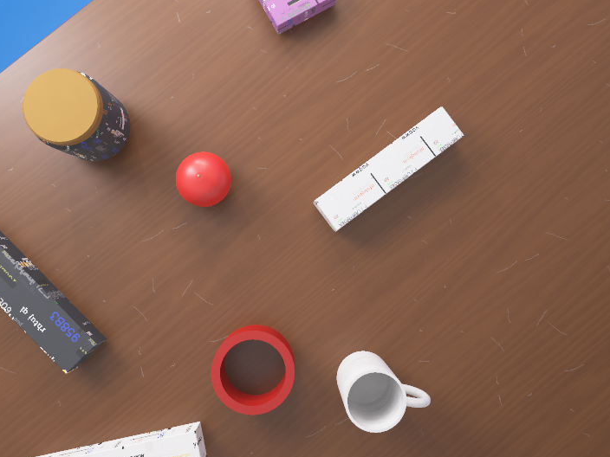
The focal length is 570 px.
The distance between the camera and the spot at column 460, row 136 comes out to 68.7 centimetres.
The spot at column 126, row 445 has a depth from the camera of 67.2 centimetres.
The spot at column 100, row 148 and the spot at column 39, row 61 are 16.3 centimetres apart.
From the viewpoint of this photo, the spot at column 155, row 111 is 71.9 centimetres away.
